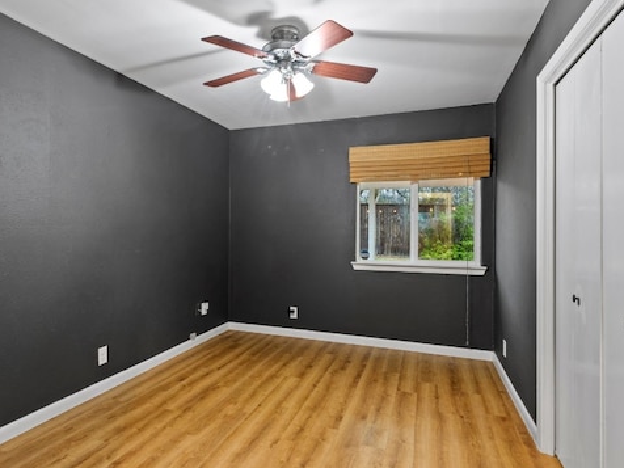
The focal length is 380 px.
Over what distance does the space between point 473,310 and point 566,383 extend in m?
1.87

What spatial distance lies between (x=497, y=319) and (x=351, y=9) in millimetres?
2863

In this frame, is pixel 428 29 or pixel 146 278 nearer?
pixel 428 29

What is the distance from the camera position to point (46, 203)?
7.55 feet

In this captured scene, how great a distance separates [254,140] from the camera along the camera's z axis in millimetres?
4554

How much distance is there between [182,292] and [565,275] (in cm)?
308

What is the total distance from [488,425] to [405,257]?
6.26ft

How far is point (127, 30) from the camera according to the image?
2.31m

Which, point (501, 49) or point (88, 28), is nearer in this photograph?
point (88, 28)

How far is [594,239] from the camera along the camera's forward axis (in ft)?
5.70

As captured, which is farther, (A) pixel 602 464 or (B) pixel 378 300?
(B) pixel 378 300

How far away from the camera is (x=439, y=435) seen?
92.9 inches

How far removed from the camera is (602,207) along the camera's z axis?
5.45 feet

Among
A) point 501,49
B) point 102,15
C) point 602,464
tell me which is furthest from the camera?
point 501,49

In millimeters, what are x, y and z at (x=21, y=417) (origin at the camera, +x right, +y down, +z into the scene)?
(-1783, 1126, 2105)

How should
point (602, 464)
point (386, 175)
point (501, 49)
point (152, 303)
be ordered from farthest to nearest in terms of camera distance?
point (386, 175) → point (152, 303) → point (501, 49) → point (602, 464)

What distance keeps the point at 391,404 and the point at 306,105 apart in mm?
2783

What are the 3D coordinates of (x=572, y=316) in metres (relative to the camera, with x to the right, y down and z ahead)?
(1.25, 0.40, 1.97)

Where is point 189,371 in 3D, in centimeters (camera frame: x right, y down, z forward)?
(-108, 121, 319)

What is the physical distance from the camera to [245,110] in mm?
3911

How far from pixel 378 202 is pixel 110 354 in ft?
9.84

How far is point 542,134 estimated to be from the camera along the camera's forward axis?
2304 mm

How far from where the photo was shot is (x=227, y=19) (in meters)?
2.25
